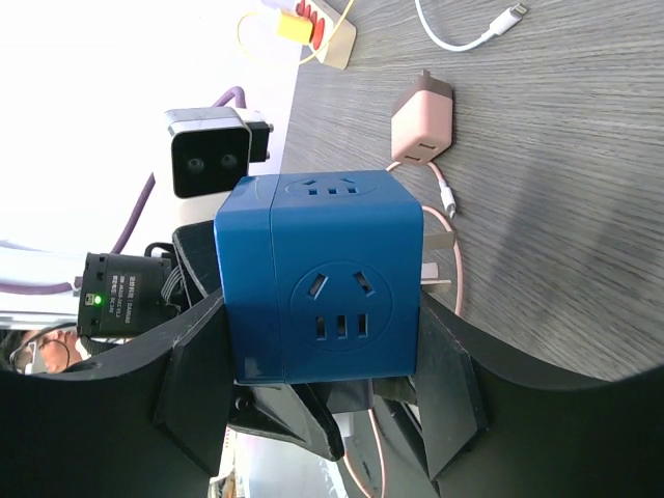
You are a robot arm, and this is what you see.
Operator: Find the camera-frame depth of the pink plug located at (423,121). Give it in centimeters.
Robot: 25.3
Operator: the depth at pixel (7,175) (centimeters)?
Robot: 66.8
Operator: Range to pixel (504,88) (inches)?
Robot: 8.8
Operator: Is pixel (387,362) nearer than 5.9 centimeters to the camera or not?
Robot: no
